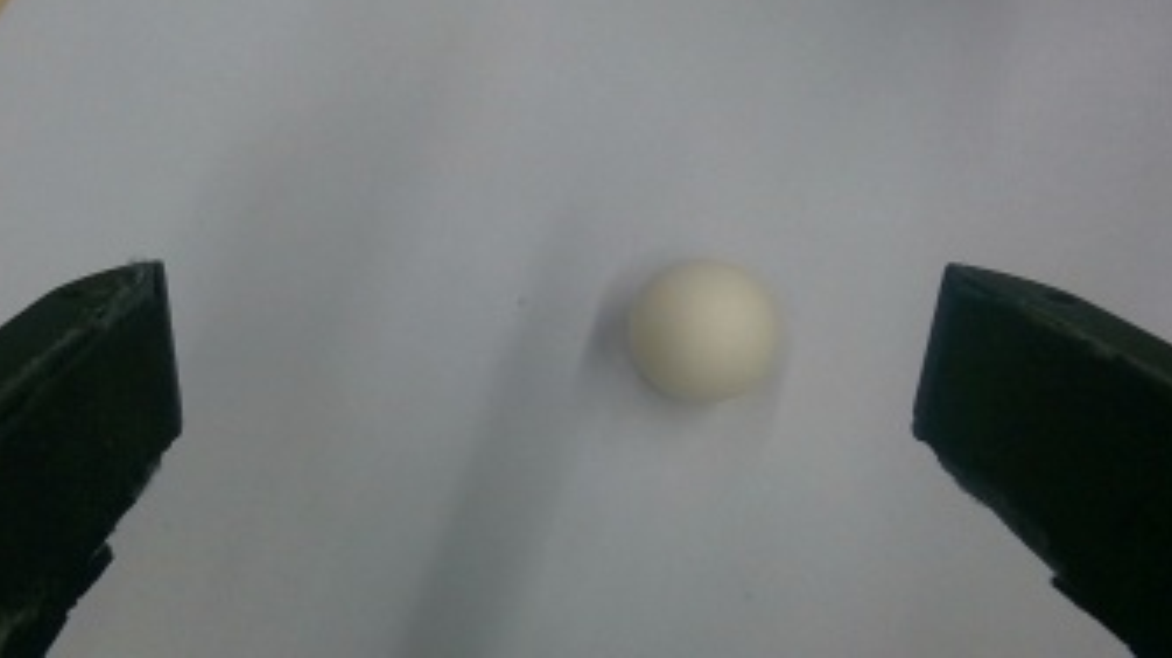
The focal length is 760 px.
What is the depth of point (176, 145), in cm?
28.8
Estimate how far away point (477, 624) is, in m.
0.215
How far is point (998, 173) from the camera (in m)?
0.245
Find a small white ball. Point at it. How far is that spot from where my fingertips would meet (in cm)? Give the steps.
Where the fingertips would meet: pixel (544, 288), depth ≈ 11.4 cm
Small white ball: pixel (704, 316), depth ≈ 20.1 cm
Ahead = object depth − fingertip depth = 20.1 − 11.4 = 8.7 cm
Right of the fingertips ≈ 5.0 cm
Down from the fingertips ≈ 1.3 cm
Distance = √(ahead² + right² + down²) = √(8.7² + 5.0² + 1.3²) = 10.1 cm
